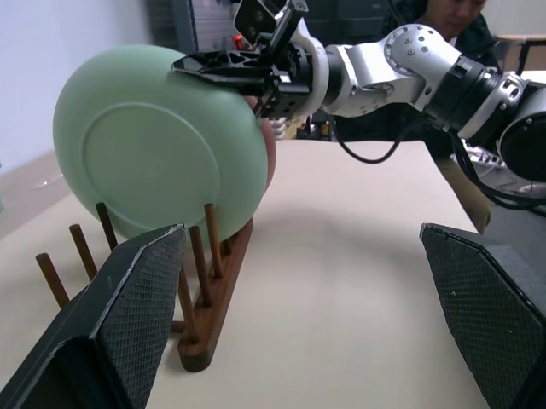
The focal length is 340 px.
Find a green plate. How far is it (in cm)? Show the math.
Location: (156, 142)
Endpoints: (53, 139), (263, 143)
Size in the image = sqrt((263 - 53)**2 + (143 - 139)**2) = 210 px
Real size ~ 17.8 cm
Depth = focal length * real size / size in the image = 340 * 17.8 / 210 = 28.8 cm
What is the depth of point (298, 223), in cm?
41.8
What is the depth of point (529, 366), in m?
0.06
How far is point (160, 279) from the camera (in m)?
0.08
